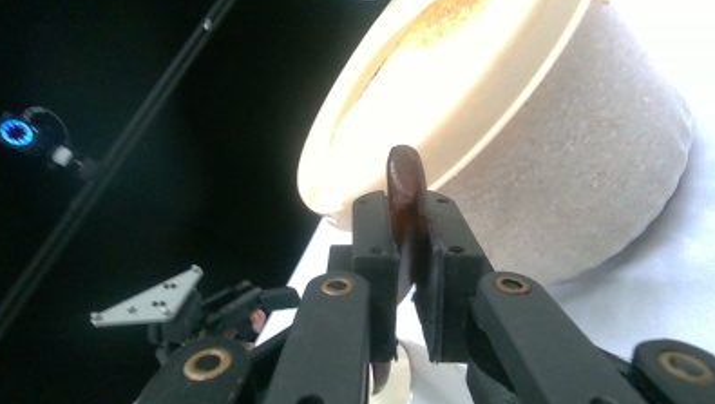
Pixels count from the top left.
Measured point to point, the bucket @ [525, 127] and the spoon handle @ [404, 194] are 8.7cm apart.
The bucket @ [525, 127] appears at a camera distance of 14.9cm.
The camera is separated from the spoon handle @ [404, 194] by 8.8cm.
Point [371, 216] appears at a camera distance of 9.6cm.
